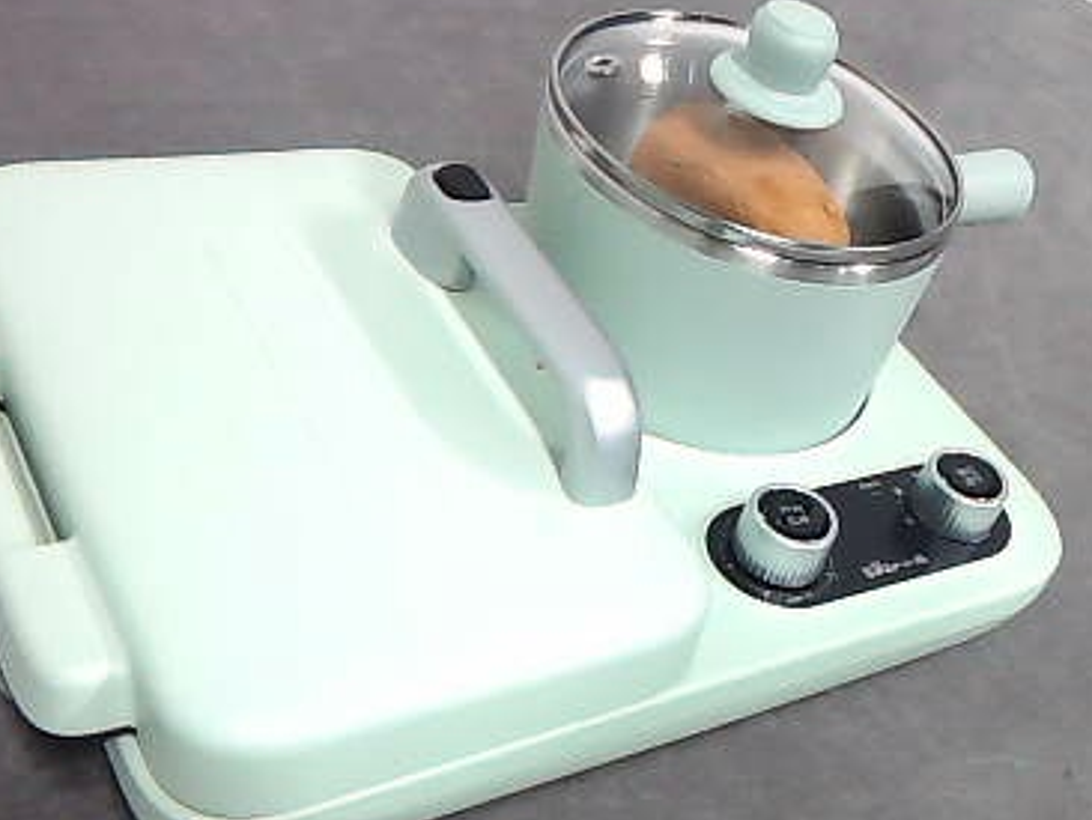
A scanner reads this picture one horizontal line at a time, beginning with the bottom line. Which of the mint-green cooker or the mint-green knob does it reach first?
The mint-green cooker
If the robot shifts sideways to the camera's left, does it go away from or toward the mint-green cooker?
Away from
